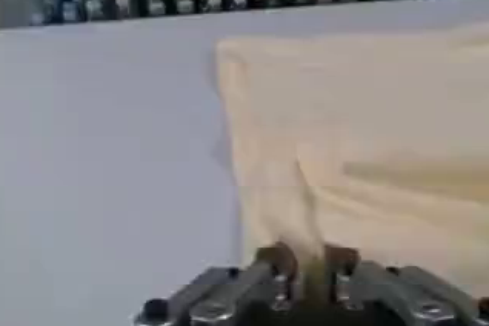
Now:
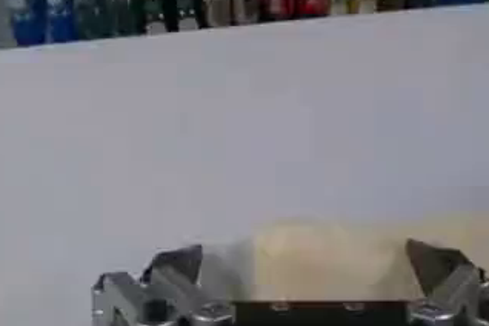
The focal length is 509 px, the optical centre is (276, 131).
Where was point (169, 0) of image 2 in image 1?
hidden
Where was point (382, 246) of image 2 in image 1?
[332, 127]
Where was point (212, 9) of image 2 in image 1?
hidden
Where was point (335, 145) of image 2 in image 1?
[306, 79]
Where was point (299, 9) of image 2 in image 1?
hidden
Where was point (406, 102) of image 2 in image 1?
[360, 56]
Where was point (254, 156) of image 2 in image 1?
[247, 84]
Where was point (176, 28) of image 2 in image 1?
hidden
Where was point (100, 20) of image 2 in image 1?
hidden
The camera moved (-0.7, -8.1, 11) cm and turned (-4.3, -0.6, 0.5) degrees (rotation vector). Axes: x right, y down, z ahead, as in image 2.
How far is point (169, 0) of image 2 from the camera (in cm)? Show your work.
Match in image 1: hidden, so can't triangulate
Depth by eye: about 119.0 cm
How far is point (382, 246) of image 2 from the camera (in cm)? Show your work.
Match in image 1: (332, 127)
Lens distortion: small
Corrected for the turn = (332, 127) rotated by (4.3, 0.6, -0.5) degrees = (337, 88)
Shift in y = 88 - 246 = -158 px
Pixels from centre = 88 - 131 = -43 px
Depth = (focal length * move down - pixels from centre * move ahead) / shift = (509 * (-8.1) - (-43) * 11) / (-158) = (-4122.9 - (-473)) / (-158) = -3649.9 / (-158) = 23.1 cm
